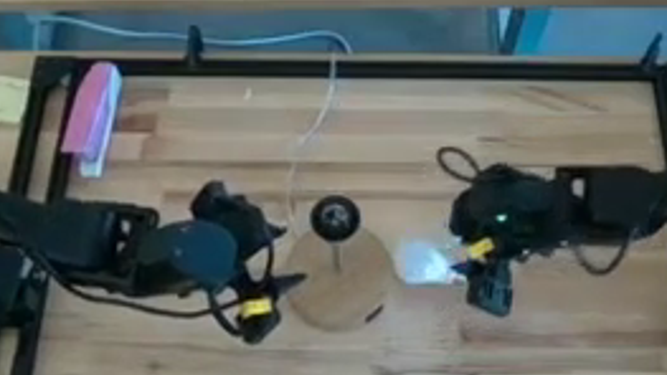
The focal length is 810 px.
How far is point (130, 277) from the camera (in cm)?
74.8
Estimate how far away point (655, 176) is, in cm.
79.0
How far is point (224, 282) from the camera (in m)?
0.853
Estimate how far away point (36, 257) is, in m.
0.753
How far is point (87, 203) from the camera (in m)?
0.761
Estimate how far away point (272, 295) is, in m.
0.846
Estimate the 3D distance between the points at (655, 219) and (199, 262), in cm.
44.5
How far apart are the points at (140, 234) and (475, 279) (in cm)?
38.3
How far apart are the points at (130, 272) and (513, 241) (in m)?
0.421
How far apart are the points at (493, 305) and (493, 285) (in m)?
0.023
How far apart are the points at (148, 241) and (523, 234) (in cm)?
40.9
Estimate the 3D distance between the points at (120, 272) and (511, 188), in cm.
39.3
